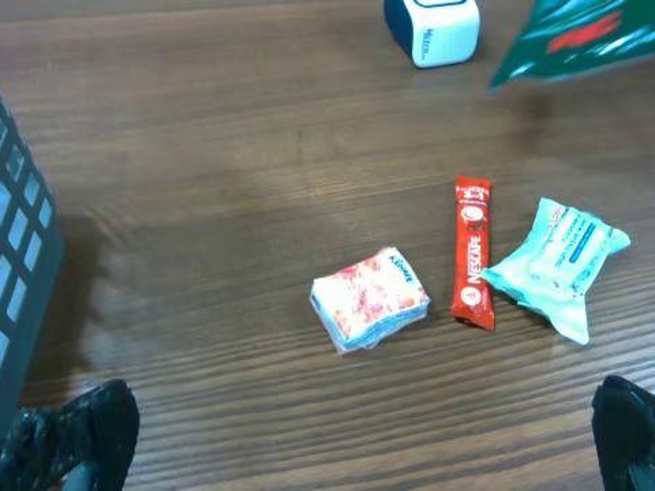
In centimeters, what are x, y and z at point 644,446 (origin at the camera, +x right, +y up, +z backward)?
(5.5, -3.5, -7.1)

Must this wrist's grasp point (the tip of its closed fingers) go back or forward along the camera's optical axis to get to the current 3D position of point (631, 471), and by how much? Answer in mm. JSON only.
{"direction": "back", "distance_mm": 19}

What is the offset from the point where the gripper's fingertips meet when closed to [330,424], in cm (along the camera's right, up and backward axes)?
(-0.5, -8.0, -18.5)

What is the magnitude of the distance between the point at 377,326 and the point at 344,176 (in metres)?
0.169

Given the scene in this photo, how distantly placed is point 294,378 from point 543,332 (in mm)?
185

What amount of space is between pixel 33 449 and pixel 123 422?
0.022 m

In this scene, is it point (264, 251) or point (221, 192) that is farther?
point (221, 192)

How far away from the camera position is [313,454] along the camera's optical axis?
0.886 feet

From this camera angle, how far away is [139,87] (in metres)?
0.500

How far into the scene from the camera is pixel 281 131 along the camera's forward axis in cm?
45.4

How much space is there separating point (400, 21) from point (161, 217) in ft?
1.201

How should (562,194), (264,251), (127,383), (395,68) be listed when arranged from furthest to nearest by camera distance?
(395,68) → (562,194) → (264,251) → (127,383)

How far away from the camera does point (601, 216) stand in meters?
0.385

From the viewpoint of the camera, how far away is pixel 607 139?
17.75 inches

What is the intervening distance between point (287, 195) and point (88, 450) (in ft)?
1.083

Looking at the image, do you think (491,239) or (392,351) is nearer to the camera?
(392,351)

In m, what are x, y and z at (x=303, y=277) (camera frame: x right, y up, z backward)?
(-0.018, -0.025, -0.348)

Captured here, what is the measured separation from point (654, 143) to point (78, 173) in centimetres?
58.0

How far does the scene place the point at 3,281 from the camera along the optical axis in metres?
0.265

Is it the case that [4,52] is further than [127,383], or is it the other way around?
[4,52]

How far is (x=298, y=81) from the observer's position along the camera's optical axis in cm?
51.0

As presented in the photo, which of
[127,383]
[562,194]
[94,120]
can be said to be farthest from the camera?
[94,120]

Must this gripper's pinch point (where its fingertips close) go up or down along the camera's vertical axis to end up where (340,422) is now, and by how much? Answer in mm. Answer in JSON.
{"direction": "down", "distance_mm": 78}

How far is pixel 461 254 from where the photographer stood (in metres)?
0.343

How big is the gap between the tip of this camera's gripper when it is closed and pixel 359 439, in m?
0.200

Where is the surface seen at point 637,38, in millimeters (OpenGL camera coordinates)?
(278, 186, -370)

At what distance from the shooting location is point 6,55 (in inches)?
21.08
